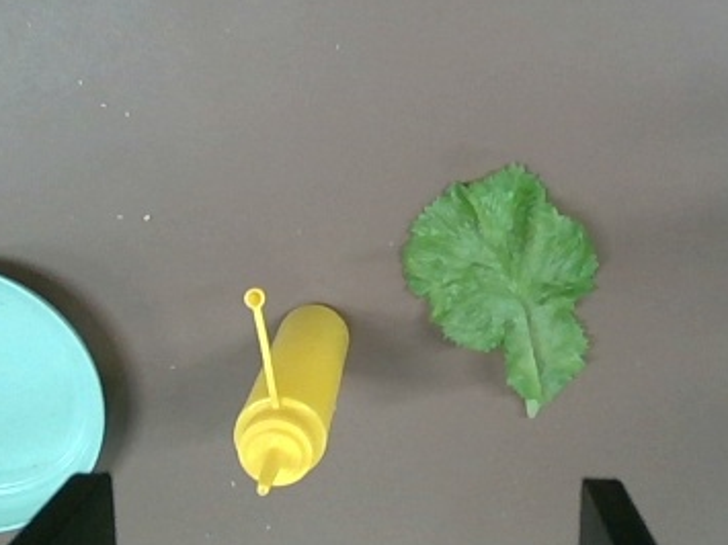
For this image, determine the depth of the spot at pixel (189, 138). Report lengths in centimeters. A rough figure will do. Return JSON.
=> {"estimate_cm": 51}
For this image, determine the depth of the spot at pixel (290, 337). Report lengths in centimeters. A rough figure will do. Return JSON.
=> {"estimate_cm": 49}
For this image, determine the depth of the spot at pixel (378, 382). Report lengths in centimeters. A rough figure will do. Return JSON.
=> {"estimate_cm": 55}
For this image, determine the depth of the spot at pixel (685, 97). Report lengths in centimeters. A rough figure will do. Return JSON.
=> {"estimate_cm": 48}
For this image, determine the depth of the spot at pixel (474, 390). Report lengths in centimeters. A rough figure will do. Return JSON.
=> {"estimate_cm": 55}
